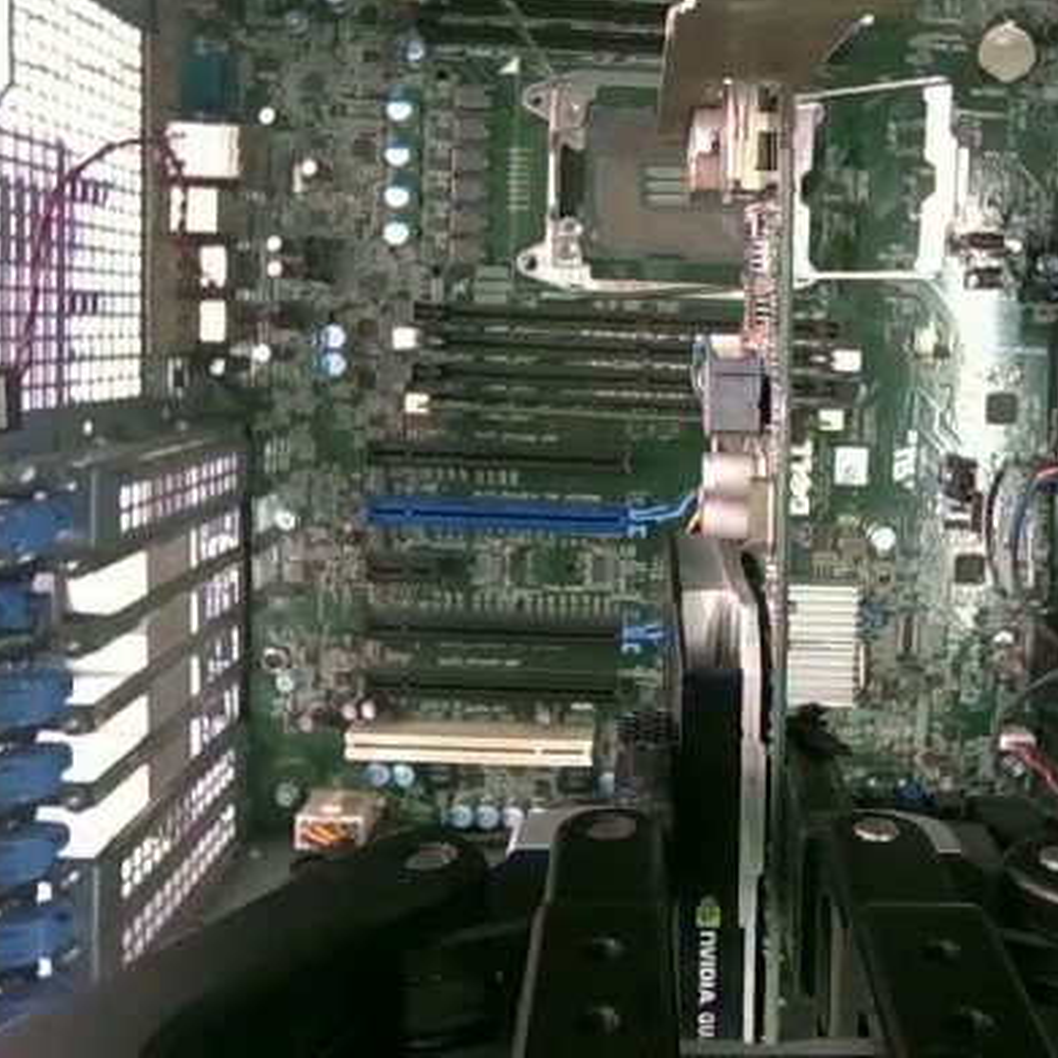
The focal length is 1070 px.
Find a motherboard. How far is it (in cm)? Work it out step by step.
Location: (491, 361)
Edge pixels: (239, 370), (1047, 400)
Size in the image = √((1047 - 239)² + (400 - 370)²) = 809 px
True size ≈ 28.5 cm
Distance = focal length × true size / size in the image = 1070 × 28.5 / 809 = 37.7 cm
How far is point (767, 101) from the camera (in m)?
0.140
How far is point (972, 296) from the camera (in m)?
0.375
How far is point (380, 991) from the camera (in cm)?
9.0
